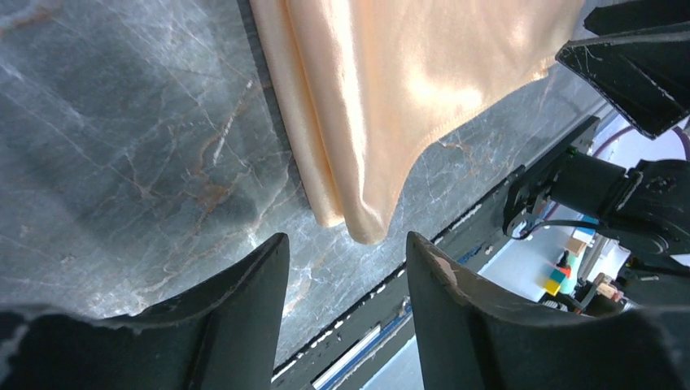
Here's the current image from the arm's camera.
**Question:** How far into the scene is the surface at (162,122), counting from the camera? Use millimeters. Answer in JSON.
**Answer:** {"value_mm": 109}

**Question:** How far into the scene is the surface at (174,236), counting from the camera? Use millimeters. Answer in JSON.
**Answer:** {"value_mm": 130}

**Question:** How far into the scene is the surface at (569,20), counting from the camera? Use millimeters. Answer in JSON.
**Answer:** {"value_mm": 271}

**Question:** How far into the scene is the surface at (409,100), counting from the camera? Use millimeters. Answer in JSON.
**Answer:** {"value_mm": 183}

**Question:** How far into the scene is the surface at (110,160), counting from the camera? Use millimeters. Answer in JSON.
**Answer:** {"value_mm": 105}

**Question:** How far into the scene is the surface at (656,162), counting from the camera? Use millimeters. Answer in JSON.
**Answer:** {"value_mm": 348}

